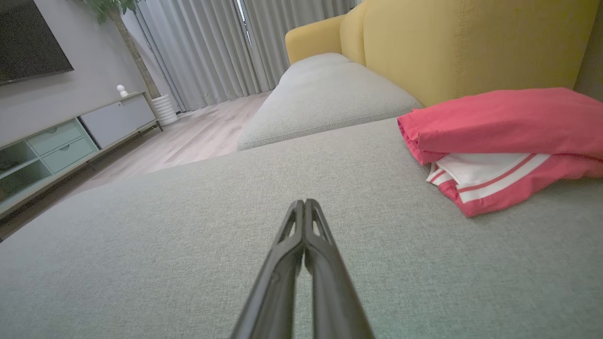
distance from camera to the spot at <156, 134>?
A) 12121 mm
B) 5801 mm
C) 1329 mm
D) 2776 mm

D) 2776 mm

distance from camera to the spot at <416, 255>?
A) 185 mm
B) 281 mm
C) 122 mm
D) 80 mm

A) 185 mm

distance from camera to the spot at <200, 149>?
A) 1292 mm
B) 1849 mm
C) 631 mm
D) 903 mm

B) 1849 mm

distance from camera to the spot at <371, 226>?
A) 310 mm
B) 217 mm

B) 217 mm

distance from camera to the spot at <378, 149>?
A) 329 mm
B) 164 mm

A) 329 mm

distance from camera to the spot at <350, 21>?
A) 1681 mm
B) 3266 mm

A) 1681 mm

